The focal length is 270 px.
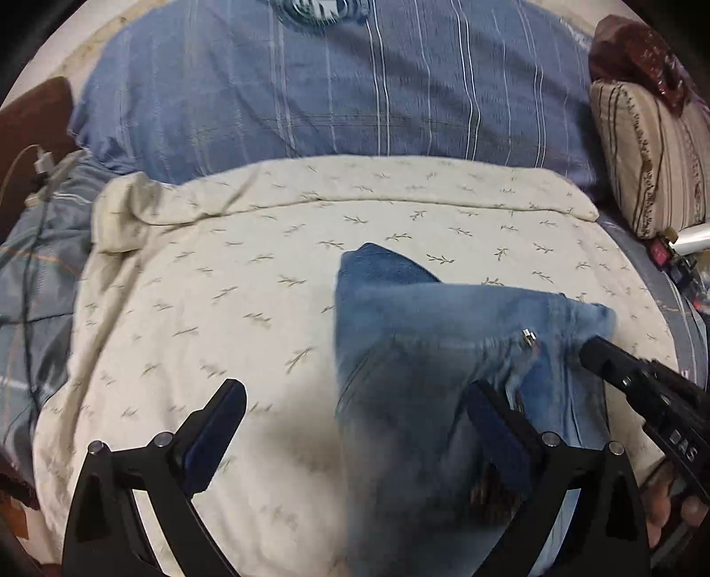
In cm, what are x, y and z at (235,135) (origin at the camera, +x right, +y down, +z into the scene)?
(-18.1, -26.2, 33.1)

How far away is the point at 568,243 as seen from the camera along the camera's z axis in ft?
0.837

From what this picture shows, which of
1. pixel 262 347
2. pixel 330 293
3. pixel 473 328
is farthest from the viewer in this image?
pixel 330 293

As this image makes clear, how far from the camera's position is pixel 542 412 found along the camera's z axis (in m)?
0.121

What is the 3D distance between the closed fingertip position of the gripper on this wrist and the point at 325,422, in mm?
60

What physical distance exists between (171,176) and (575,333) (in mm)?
558

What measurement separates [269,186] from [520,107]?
1.470ft

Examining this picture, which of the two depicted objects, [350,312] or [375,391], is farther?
[350,312]

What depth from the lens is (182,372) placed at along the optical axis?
0.185m

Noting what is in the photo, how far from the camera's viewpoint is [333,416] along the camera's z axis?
6.70 inches

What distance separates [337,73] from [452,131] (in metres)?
0.201

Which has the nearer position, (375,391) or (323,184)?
(375,391)

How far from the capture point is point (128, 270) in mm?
248

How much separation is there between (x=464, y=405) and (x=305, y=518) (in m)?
0.122

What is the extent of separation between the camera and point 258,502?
137mm

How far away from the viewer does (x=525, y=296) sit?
0.153 m

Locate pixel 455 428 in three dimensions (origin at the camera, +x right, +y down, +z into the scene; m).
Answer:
(0.049, 0.060, 0.116)

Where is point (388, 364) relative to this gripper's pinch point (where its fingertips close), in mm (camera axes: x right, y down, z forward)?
(18, -4, 10)

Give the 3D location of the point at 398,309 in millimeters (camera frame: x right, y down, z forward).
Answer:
(25, 2, 151)

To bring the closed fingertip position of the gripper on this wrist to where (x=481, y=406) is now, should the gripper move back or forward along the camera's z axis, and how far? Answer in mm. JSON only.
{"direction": "back", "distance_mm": 40}

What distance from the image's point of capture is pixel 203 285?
0.788 feet

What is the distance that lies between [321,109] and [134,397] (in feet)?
1.395

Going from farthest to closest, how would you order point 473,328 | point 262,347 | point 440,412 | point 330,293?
point 330,293, point 262,347, point 473,328, point 440,412

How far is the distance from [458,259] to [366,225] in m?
0.102

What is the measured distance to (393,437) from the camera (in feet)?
0.402

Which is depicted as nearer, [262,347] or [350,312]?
[350,312]

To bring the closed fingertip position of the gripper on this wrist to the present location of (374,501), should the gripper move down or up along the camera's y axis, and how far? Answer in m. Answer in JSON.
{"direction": "down", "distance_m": 0.065}
